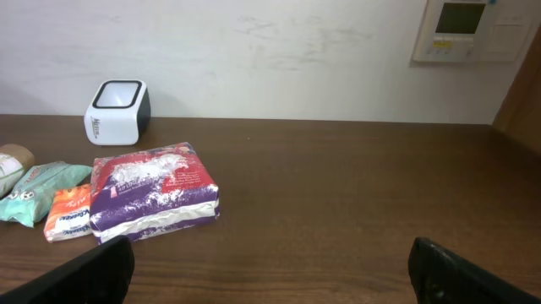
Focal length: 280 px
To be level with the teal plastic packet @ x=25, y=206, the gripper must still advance 6.9 inches.
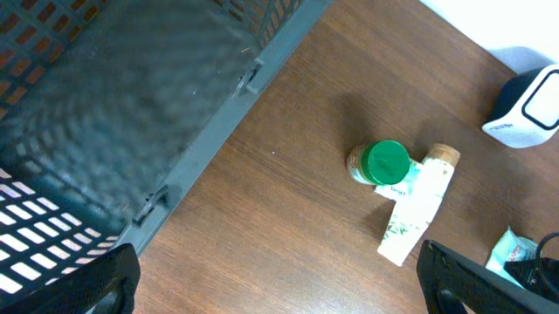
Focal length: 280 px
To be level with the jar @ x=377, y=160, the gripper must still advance 11.5 inches.
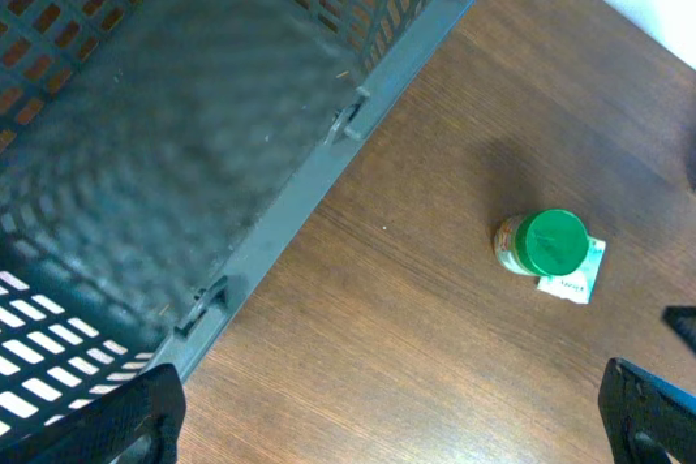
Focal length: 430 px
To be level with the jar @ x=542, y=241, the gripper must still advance 11.5 inches.
